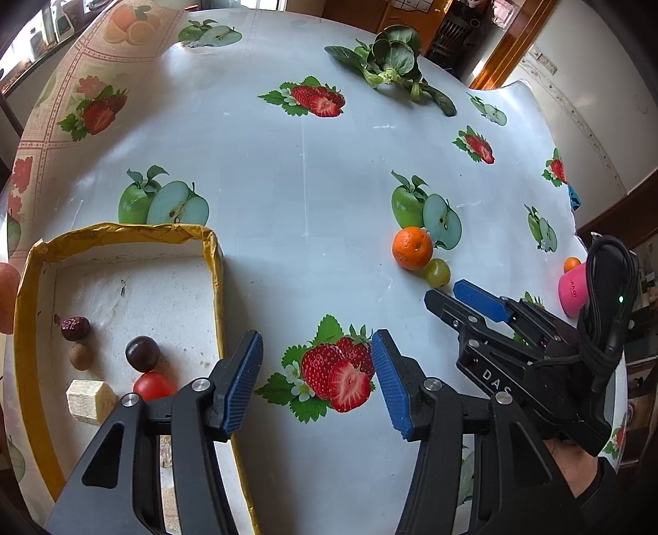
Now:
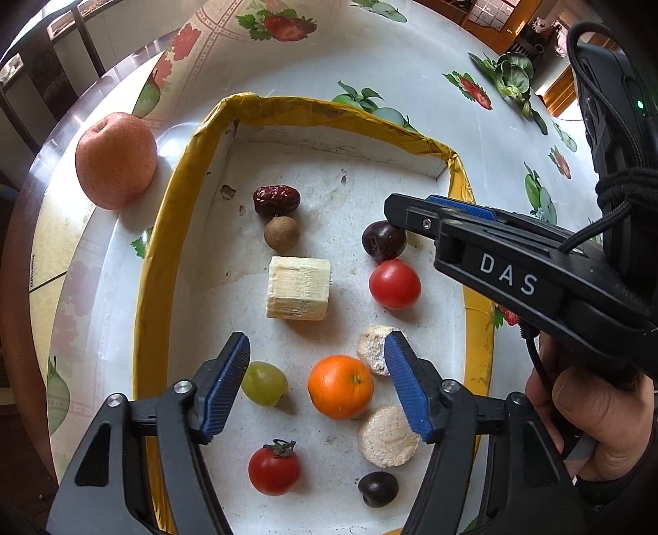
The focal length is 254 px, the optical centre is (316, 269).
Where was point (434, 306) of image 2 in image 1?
hidden
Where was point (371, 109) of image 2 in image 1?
[154, 192]
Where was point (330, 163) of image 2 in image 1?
[113, 275]
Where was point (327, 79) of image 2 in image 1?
[121, 169]
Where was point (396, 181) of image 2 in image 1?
[169, 277]
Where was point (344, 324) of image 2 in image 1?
hidden
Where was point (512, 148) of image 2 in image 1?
[370, 157]
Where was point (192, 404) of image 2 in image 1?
on the gripper
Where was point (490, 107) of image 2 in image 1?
[338, 112]
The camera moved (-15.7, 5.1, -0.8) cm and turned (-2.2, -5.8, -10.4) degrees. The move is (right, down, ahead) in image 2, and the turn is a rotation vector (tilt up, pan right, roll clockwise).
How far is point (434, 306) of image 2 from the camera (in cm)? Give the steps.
Same point in image 1: hidden, so can't triangulate
Estimated depth ≈ 16.4 cm
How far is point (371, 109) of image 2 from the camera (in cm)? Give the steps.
Same point in image 1: (154, 192)
Lens distortion: too large to triangulate
Estimated depth ≈ 19.6 cm
